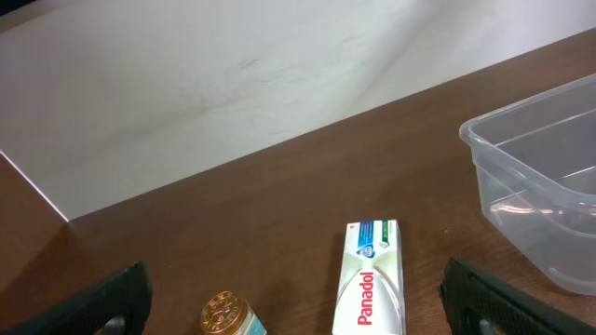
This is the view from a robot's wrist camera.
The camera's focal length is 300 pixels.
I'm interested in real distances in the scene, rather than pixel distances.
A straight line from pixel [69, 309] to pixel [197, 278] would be 330 mm long.
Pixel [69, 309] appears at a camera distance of 64 mm.
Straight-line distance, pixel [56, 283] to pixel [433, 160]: 599 mm.
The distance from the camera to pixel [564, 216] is 182 mm.
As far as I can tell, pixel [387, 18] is 546 mm from the camera.
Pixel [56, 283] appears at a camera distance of 471 mm.
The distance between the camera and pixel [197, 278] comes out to 369 mm.
